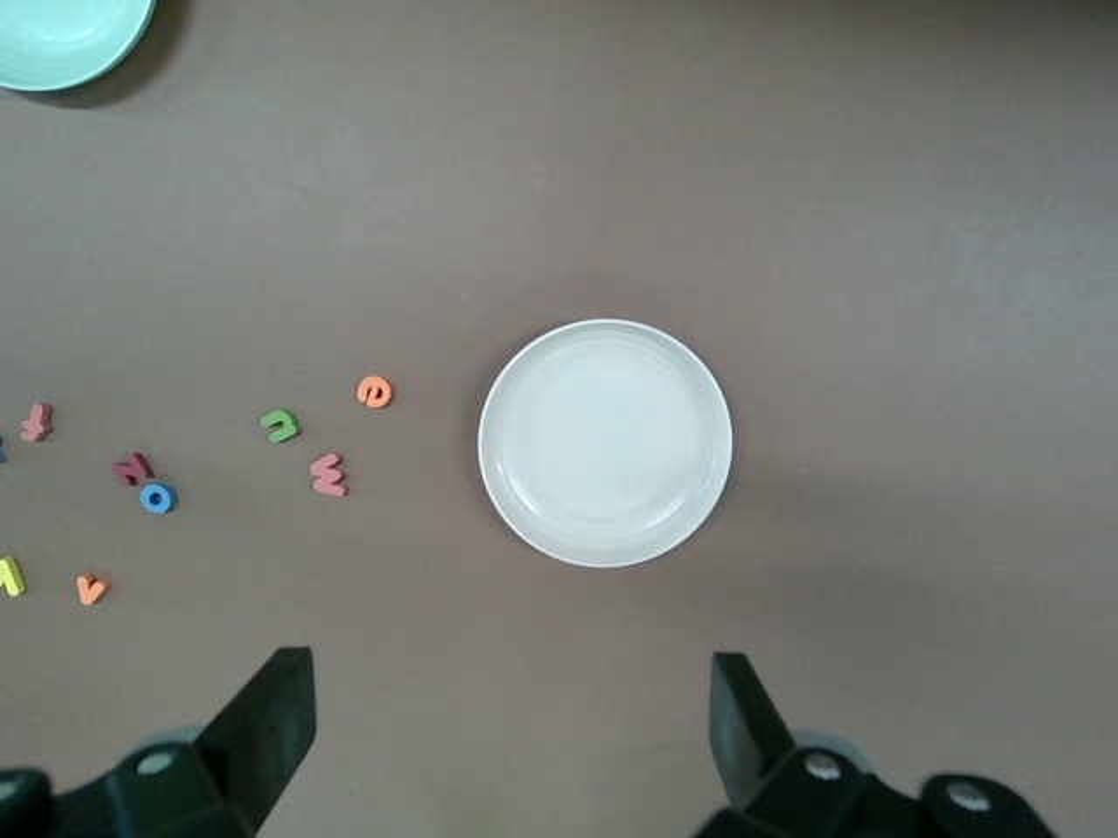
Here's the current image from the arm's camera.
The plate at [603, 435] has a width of 7.8 in.
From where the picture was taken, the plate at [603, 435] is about 21.5 in away.
